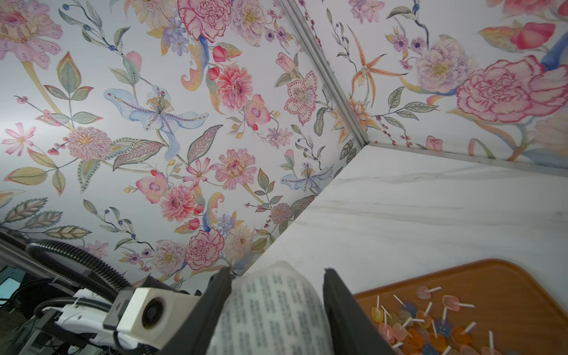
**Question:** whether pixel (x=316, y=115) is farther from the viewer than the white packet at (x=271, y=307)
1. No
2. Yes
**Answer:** 2. Yes

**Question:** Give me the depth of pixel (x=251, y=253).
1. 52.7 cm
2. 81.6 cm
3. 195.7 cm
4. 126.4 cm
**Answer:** 2. 81.6 cm

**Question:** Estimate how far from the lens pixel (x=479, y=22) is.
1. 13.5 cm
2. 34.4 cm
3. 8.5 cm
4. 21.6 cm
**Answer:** 2. 34.4 cm

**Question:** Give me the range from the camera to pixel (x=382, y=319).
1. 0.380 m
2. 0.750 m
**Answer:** 1. 0.380 m

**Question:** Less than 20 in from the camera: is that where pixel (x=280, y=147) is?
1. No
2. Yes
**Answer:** 1. No

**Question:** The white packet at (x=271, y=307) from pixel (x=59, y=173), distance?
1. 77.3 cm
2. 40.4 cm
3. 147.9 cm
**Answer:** 1. 77.3 cm

